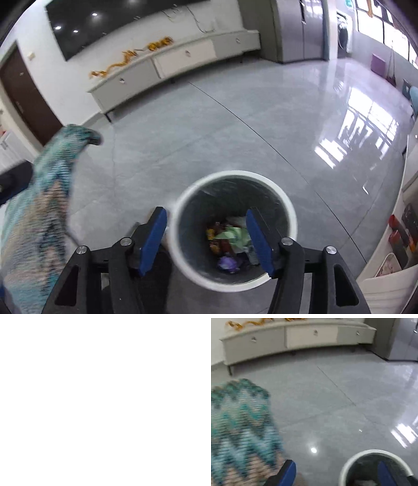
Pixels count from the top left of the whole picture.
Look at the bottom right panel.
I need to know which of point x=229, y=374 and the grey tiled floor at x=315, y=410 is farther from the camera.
Point x=229, y=374.
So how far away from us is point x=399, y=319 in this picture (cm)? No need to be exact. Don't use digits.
One hundred thirty-one centimetres.
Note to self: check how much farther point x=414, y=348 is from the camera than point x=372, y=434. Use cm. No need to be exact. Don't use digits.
Ninety-three centimetres.
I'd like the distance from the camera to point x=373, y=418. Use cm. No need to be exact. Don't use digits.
Ninety centimetres.
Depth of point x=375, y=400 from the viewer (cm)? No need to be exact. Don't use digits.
One hundred five centimetres.
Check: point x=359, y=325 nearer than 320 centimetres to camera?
Yes.
